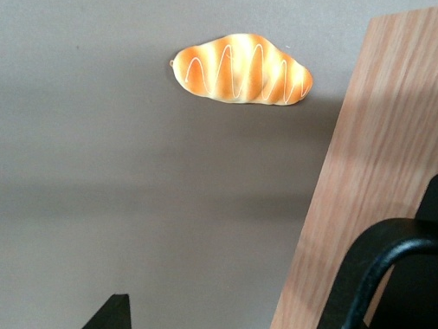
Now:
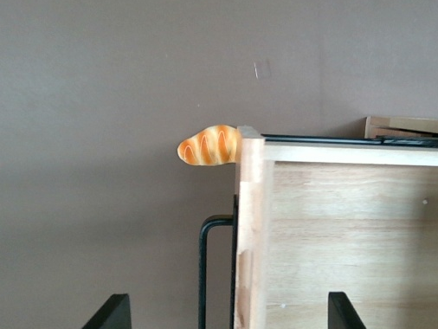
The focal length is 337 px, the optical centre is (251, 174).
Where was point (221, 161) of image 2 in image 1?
[246, 97]
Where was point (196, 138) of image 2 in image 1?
[212, 48]
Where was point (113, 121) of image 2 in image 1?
out of view
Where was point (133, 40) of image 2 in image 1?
out of view
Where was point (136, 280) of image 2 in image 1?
[59, 272]
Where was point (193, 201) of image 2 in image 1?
[179, 156]
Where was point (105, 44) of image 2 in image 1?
out of view
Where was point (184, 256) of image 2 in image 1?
[148, 241]
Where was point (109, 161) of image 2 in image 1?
[32, 56]
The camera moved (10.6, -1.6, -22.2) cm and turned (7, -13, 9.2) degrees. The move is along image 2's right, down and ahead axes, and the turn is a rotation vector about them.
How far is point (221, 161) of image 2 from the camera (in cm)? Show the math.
Same point in image 1: (246, 97)
Lens distortion: small
Without the rotation = (246, 97) rotated by (-7, 13, -9.2) degrees = (314, 134)
Disparity in x = 314 − 221 = 93 px
Pixels from centre = 314 − 251 = 63 px
Depth = (focal length × move right − pixels from centre × move ahead) / disparity = (337 × 10.6 − 63 × (-22.2)) / 93 = (3572.2 − (-1398.6)) / 93 = 4970.8 / 93 = 53.4 cm
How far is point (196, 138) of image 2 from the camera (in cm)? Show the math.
Same point in image 1: (212, 48)
Lens distortion: small
Without the rotation = (212, 48) rotated by (-7, 13, -9.2) degrees = (273, 95)
Disparity in x = 273 − 196 = 77 px
Pixels from centre = 273 − 251 = 22 px
Depth = (focal length × move right − pixels from centre × move ahead) / disparity = (337 × 10.6 − 22 × (-22.2)) / 77 = (3572.2 − (-488.4)) / 77 = 4060.6 / 77 = 52.7 cm
